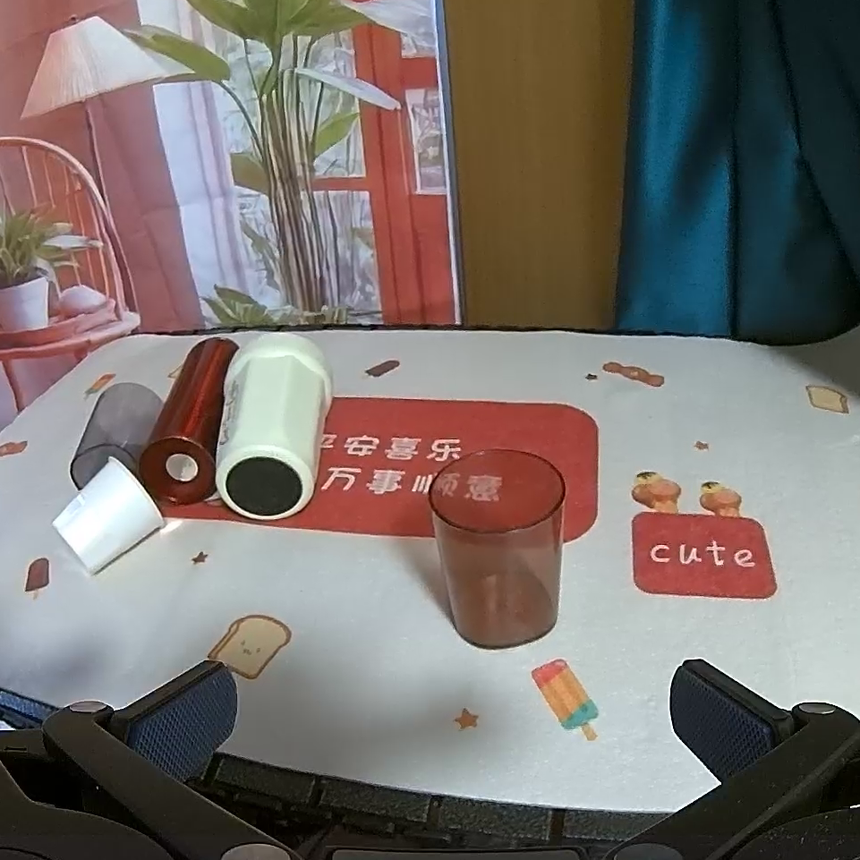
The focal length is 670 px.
Which is the more compact object in reality, the white tumbler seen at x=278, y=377 or the white paper cup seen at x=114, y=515?
(A) the white paper cup
(B) the white tumbler
Answer: A
What horizontal direction, left or right, takes the white tumbler to the white paper cup in this picture?
(A) right
(B) left
Answer: B
With the white paper cup as the reference, is the white tumbler down or up on screen?
(A) up
(B) down
Answer: A
